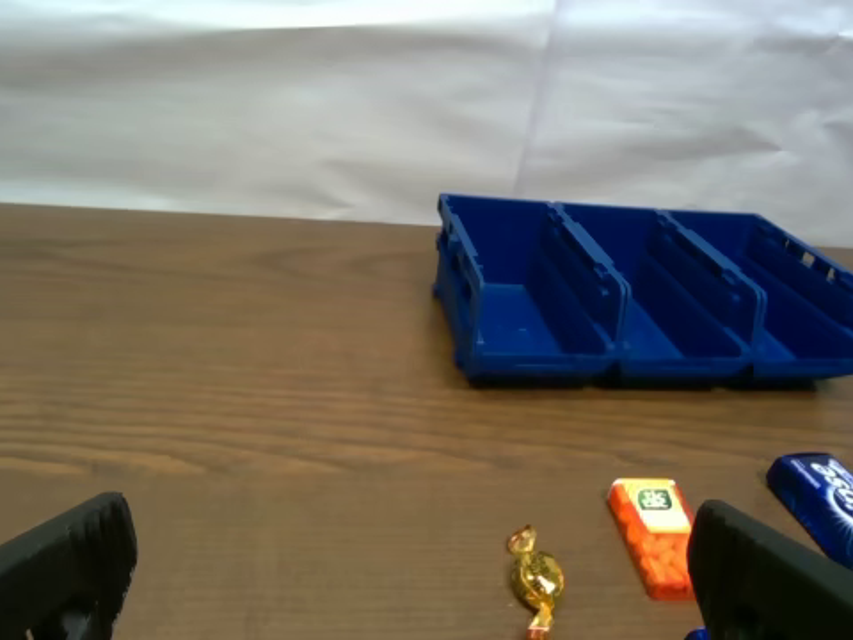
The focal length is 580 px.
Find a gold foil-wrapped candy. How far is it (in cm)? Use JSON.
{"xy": [537, 571], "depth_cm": 27.0}
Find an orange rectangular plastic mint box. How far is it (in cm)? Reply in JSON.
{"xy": [647, 504], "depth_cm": 30.9}
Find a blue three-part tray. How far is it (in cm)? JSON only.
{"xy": [596, 294], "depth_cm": 39.1}
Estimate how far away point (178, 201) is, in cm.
57.5
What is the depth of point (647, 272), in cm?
49.8
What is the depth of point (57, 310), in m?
0.425
